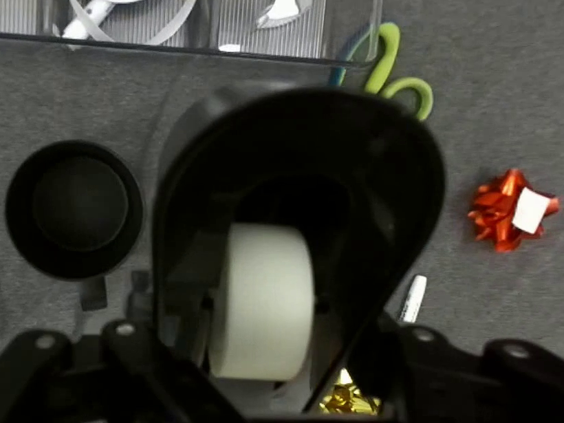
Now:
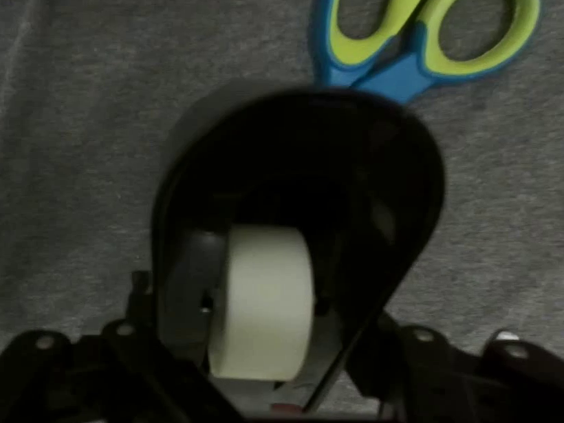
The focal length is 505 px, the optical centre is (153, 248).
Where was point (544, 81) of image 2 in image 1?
[435, 136]
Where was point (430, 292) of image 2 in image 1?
hidden
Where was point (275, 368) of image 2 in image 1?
moved
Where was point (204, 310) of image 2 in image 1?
moved
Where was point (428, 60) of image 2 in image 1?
hidden
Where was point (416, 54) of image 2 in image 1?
hidden
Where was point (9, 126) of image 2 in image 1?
[159, 127]
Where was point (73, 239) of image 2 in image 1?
hidden
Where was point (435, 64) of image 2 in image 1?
hidden
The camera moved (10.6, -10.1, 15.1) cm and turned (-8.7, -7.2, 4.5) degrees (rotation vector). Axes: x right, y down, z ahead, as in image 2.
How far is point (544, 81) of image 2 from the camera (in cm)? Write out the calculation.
Match in image 1: (435, 136)
Lens distortion: small
With the camera's turn undone = (435, 136) rotated by (8.7, 7.2, -4.5) degrees = (529, 10)
Parallax in y = 10 - 81 = -71 px
Pixels from centre = 10 - 248 = -238 px
Depth = (focal length · move down - pixels from centre · move ahead) / parallax = (505 · (-10.1) - (-238) · 15.1) / (-71) = (-5100.5 - (-3593.8)) / (-71) = -1506.7 / (-71) = 21.2 cm
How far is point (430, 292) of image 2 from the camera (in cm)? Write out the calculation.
Match in image 1: hidden, so can't triangulate
Depth ≈ 24.3 cm
